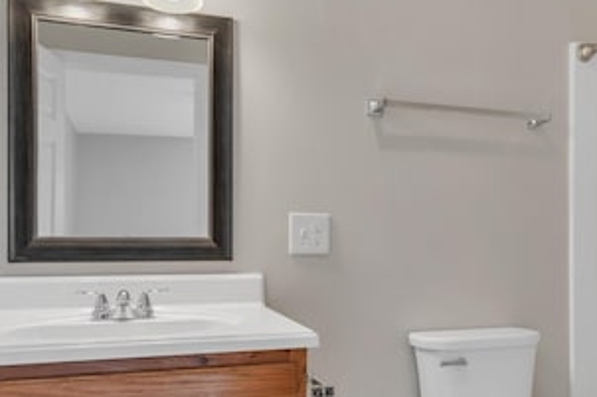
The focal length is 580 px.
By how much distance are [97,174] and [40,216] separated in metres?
0.18

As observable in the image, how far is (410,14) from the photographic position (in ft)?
5.96

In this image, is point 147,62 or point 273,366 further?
point 147,62

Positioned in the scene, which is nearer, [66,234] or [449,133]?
[66,234]

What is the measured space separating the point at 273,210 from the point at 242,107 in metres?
0.30

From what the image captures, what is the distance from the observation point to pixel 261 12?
5.55ft

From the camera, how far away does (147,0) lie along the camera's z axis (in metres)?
1.57

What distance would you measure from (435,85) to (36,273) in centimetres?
127

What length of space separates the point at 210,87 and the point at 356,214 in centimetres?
55

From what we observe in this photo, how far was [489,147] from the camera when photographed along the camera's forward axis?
186cm

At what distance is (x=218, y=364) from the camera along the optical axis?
3.57 ft

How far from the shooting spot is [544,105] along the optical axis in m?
1.93

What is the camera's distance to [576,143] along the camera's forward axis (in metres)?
1.93

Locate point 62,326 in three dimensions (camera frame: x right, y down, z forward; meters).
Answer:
(-0.53, 0.29, 1.31)

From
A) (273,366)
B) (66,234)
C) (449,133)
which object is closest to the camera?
(273,366)

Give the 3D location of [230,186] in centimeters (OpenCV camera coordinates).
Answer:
(-19, -3, 162)

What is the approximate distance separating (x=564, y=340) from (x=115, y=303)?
1.44 metres

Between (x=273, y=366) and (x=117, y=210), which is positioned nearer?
(x=273, y=366)

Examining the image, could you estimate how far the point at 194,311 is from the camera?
1.52m

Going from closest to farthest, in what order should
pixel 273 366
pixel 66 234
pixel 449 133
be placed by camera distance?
pixel 273 366, pixel 66 234, pixel 449 133

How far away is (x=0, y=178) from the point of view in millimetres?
1508

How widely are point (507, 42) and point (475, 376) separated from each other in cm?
108

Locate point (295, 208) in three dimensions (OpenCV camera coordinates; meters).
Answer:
(-0.01, 0.03, 1.67)
